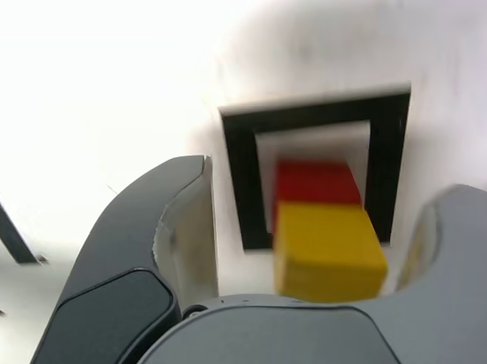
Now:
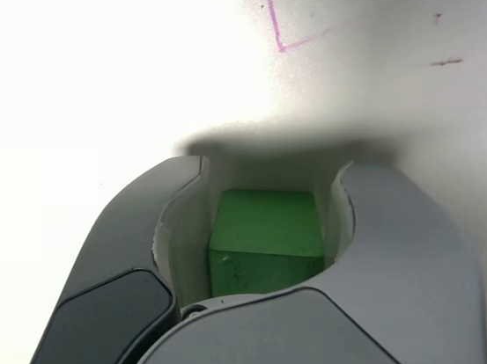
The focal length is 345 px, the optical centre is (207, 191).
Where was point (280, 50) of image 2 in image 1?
out of view
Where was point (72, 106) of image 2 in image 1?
out of view
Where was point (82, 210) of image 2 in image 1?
out of view
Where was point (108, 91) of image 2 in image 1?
out of view
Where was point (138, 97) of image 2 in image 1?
out of view
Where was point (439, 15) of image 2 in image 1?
out of view
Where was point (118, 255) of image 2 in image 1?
on the gripper
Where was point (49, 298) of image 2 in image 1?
out of view
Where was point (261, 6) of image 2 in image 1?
out of view
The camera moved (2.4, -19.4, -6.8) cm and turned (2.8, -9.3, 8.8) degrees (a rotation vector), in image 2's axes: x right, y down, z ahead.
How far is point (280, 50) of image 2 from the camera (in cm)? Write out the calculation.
Match in image 1: out of view, so can't triangulate
Depth ~ 11.8 cm
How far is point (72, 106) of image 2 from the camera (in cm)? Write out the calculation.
Match in image 1: out of view, so can't triangulate
Depth ~ 14.3 cm
